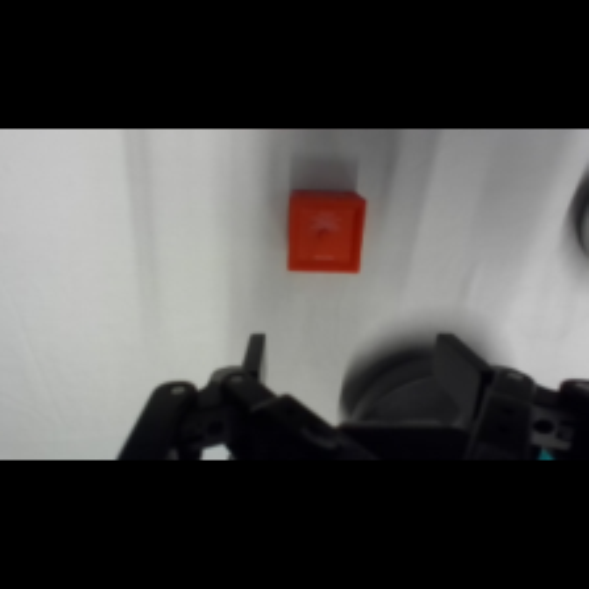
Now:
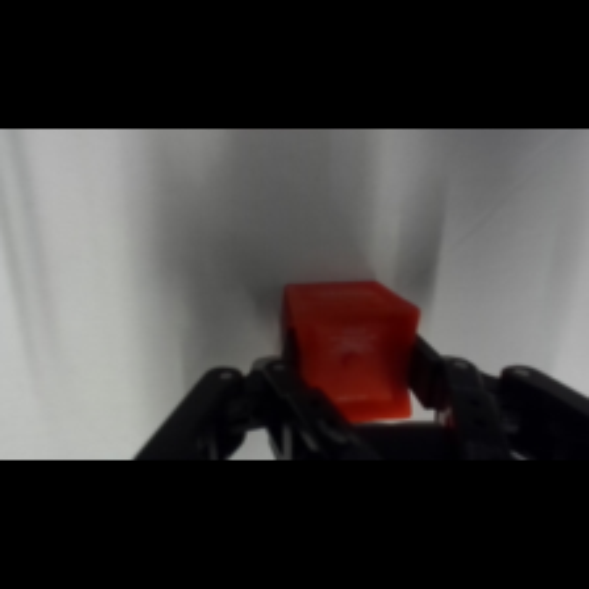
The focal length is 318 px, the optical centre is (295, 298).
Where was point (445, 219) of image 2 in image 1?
[404, 153]
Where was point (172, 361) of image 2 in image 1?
[215, 235]
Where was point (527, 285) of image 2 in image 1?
[459, 207]
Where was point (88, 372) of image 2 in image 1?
[164, 235]
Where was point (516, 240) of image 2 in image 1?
[454, 173]
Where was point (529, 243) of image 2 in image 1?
[464, 176]
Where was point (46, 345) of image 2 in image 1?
[141, 215]
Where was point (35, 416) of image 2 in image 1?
[132, 260]
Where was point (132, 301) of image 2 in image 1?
[194, 191]
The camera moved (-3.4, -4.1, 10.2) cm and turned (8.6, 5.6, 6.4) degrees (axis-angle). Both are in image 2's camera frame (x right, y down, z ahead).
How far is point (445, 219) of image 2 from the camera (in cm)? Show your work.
Same point in image 1: (404, 153)
Lens distortion: small
Without the rotation = (404, 153) rotated by (-8.6, -5.6, -6.4) degrees = (353, 202)
Disparity in x = 353 - 445 = -92 px
Pixels from centre = 353 - 295 = 58 px
Depth = (focal length * move right - pixels from centre * move ahead) / disparity = (318 * (-3.4) - 58 * 10.2) / (-92) = (-1081.2 - 591.6) / (-92) = -1672.8 / (-92) = 18.2 cm
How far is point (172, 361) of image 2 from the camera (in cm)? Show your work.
Same point in image 1: (215, 235)
Lens distortion: small
Without the rotation = (215, 235) rotated by (-8.6, -5.6, -6.4) degrees = (179, 293)
Disparity in y = 293 - 361 = -68 px
Pixels from centre = 293 - 298 = -5 px
Depth = (focal length * move down - pixels from centre * move ahead) / disparity = (318 * (-4.1) - (-5) * 10.2) / (-68) = (-1303.8 - (-51)) / (-68) = -1252.8 / (-68) = 18.4 cm
